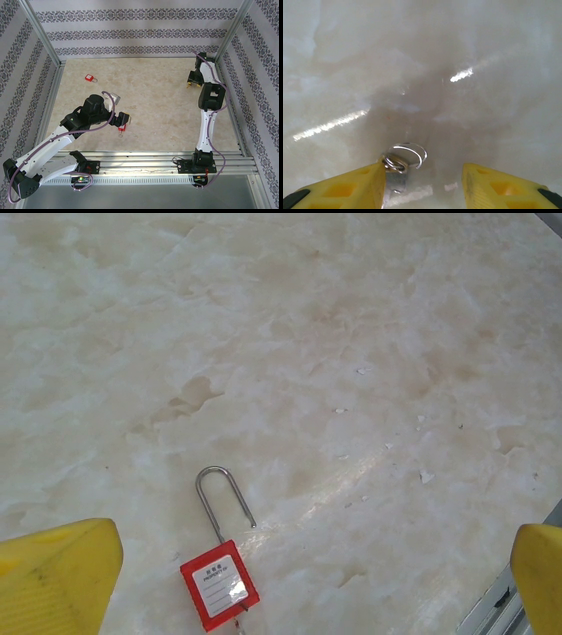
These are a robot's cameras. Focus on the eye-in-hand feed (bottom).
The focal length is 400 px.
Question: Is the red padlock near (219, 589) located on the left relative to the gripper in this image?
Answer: Yes.

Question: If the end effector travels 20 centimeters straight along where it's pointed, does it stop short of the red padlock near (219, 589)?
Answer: No.

